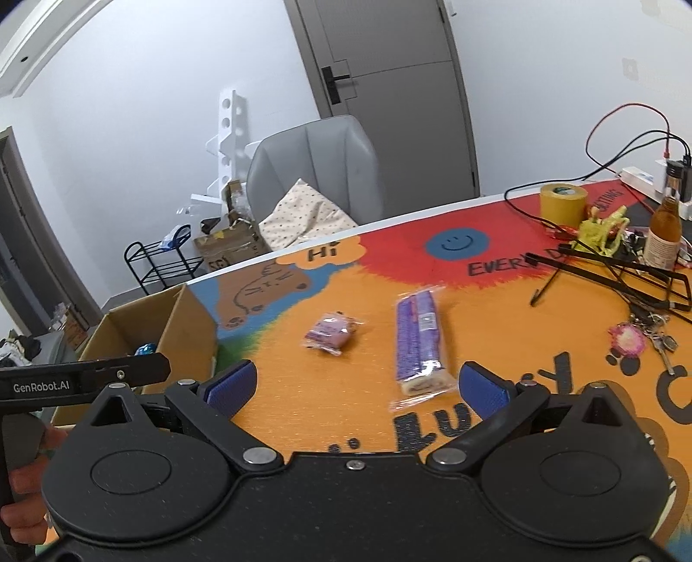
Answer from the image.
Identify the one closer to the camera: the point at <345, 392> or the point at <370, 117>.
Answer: The point at <345, 392>, by the look of it.
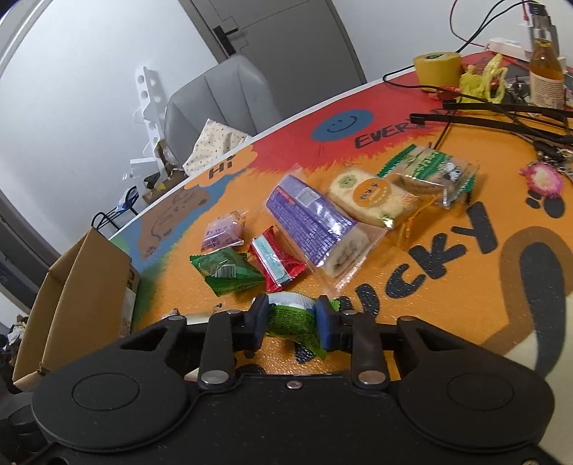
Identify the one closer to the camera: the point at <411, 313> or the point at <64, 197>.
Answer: The point at <411, 313>, by the look of it.
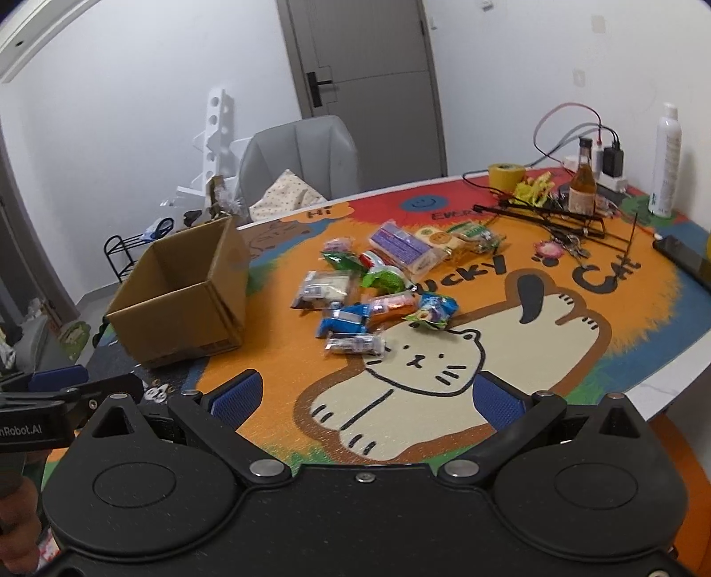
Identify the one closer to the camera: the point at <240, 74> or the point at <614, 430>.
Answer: The point at <614, 430>, by the look of it.
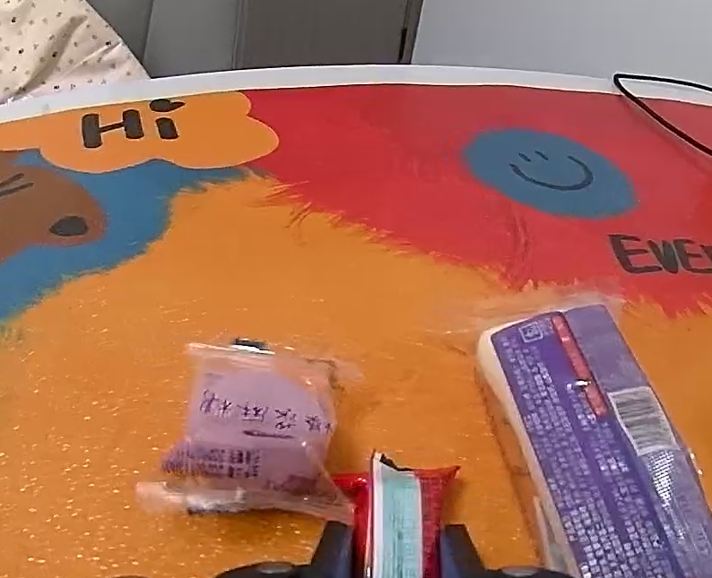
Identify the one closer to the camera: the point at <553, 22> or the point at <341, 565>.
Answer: The point at <341, 565>, by the look of it.
